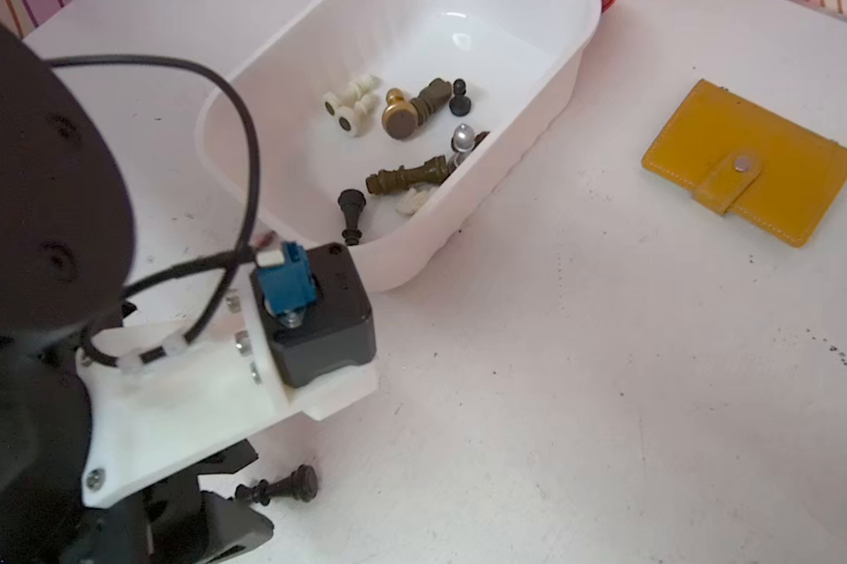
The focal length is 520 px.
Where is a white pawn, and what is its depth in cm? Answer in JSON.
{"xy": [361, 84], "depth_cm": 39.3}
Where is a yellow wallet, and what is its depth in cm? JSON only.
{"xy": [757, 168], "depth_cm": 31.7}
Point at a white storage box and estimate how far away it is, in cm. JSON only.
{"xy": [458, 1], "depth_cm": 40.8}
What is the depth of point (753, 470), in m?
0.268
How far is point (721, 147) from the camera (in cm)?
32.9
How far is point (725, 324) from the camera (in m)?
0.300
